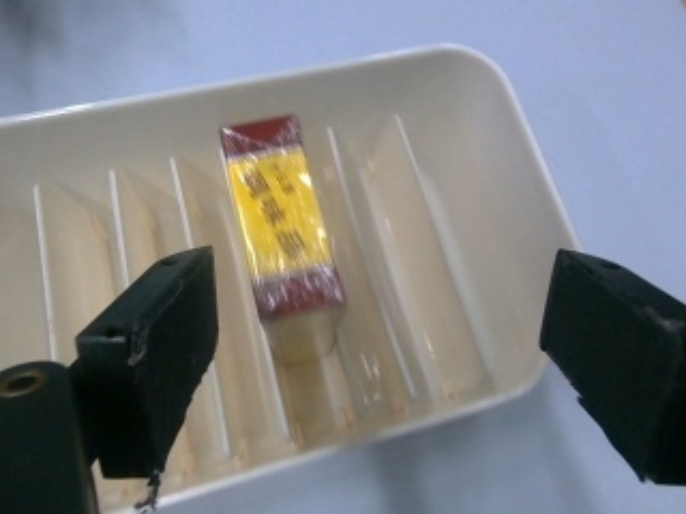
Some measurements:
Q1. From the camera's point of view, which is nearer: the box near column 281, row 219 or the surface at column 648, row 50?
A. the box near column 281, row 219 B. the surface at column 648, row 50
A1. A. the box near column 281, row 219

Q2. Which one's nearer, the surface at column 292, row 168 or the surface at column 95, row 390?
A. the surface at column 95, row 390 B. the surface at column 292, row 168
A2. A. the surface at column 95, row 390

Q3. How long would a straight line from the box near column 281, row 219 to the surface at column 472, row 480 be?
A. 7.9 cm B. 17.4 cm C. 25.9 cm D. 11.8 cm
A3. B. 17.4 cm

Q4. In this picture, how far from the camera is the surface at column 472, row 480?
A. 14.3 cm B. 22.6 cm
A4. B. 22.6 cm

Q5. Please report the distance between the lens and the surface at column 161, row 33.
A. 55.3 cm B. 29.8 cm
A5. B. 29.8 cm

